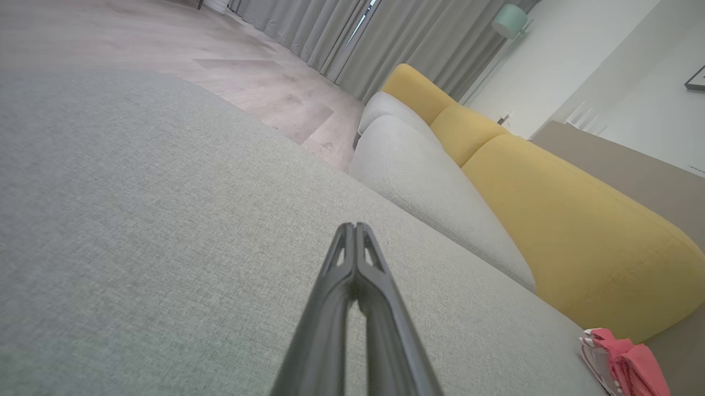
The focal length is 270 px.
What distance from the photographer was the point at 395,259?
297 millimetres

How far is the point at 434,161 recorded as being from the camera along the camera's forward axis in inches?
39.75

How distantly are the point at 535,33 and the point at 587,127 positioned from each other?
5.226ft

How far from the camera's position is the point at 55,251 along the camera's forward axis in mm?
130

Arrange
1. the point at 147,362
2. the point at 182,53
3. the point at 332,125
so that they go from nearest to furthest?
the point at 147,362
the point at 182,53
the point at 332,125

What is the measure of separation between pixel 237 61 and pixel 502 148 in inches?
69.03

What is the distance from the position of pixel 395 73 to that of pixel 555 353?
275.7 cm

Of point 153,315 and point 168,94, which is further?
point 168,94

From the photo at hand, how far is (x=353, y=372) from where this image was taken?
0.171 metres

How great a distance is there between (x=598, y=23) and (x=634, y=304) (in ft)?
6.912

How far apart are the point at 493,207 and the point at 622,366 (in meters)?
0.896

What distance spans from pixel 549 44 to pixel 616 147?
1571 millimetres

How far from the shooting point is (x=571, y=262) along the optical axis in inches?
29.33

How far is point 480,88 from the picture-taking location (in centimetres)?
301.7

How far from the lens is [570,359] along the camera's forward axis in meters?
0.363

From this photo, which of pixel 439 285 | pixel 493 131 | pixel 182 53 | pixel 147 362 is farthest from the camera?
pixel 493 131

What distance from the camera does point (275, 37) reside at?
10.663ft

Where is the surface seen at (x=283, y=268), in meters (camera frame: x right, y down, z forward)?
(-0.051, 0.044, 0.202)

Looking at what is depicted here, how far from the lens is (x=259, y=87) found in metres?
1.657

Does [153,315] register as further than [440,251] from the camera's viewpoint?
No

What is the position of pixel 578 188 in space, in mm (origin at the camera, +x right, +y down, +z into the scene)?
(761, -69, 882)

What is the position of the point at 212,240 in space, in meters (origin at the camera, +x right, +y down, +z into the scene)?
(-0.097, 0.022, 0.186)

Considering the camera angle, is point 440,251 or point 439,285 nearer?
point 439,285
